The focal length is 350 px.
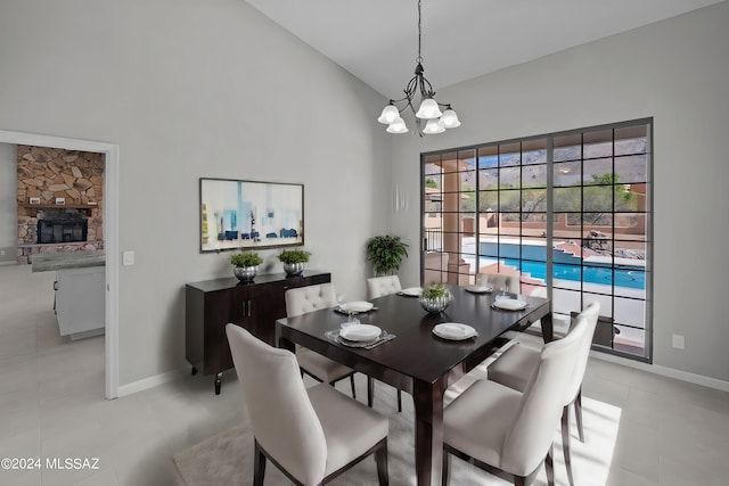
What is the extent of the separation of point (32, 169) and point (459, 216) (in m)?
9.51

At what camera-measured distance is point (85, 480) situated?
6.59ft

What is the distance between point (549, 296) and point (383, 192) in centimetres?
276

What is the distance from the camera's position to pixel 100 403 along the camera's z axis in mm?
2859

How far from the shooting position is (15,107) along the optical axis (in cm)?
247

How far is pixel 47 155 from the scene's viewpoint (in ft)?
26.2

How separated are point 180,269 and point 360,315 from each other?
6.45 ft

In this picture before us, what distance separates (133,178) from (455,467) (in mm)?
3334

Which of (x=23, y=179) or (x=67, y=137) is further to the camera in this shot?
(x=23, y=179)

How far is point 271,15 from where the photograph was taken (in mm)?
3881

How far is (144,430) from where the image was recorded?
2494 mm

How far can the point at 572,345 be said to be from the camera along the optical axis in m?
1.52

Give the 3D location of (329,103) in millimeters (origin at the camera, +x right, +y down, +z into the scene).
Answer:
(-466, -1880, 4641)

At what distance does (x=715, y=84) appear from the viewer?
3.01 metres

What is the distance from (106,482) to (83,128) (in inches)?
99.7

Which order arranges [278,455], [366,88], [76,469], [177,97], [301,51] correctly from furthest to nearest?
[366,88] > [301,51] > [177,97] > [76,469] > [278,455]

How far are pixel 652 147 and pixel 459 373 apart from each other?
130 inches

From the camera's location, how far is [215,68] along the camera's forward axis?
350cm

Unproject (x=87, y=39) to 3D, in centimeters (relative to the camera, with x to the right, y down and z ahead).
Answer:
(-221, -162, 275)

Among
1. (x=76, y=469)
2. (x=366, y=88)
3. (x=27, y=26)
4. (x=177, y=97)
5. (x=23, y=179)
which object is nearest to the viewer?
(x=76, y=469)

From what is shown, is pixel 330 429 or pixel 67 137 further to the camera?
pixel 67 137

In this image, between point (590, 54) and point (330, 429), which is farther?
point (590, 54)

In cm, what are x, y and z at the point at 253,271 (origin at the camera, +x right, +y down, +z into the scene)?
(-110, 28, 343)
